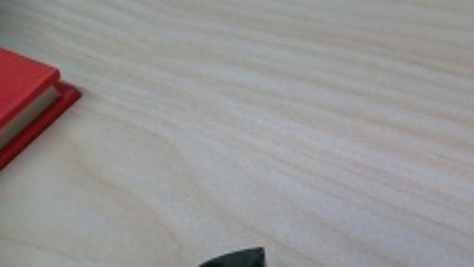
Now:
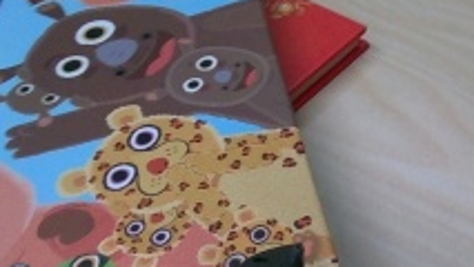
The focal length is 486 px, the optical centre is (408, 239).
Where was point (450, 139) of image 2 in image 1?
[188, 216]
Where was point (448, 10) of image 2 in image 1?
[196, 28]
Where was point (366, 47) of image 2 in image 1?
[75, 95]
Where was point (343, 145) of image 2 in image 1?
[27, 252]
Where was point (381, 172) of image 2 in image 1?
out of view
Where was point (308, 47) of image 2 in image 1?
out of view
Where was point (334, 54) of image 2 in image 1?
[6, 116]
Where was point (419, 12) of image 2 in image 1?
[156, 36]
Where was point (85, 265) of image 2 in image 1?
out of view
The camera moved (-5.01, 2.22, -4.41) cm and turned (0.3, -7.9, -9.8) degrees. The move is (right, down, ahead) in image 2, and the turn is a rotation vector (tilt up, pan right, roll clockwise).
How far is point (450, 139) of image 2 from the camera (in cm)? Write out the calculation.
Match in image 1: (188, 216)
Lens distortion: small
With the camera's turn undone = (188, 216) rotated by (-0.3, 7.9, 9.8) degrees = (271, 190)
Disparity in x = 271 - 450 = -179 px
Pixels from centre = 271 - 408 = -137 px
Depth = (focal length * move right - pixels from centre * move ahead) / disparity = (486 * (-5.01) - (-137) * (-4.41)) / (-179) = (-2434.86 - 604.17) / (-179) = -3039.03 / (-179) = 17.0 cm
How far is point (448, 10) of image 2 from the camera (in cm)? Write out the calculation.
Match in image 1: (196, 28)
Lens distortion: small
With the camera's turn undone = (196, 28) rotated by (-0.3, 7.9, 9.8) degrees = (308, 14)
Disparity in x = 308 - 448 = -140 px
Pixels from centre = 308 - 408 = -100 px
Depth = (focal length * move right - pixels from centre * move ahead) / disparity = (486 * (-5.01) - (-100) * (-4.41)) / (-140) = (-2434.86 - 441) / (-140) = -2875.86 / (-140) = 20.5 cm
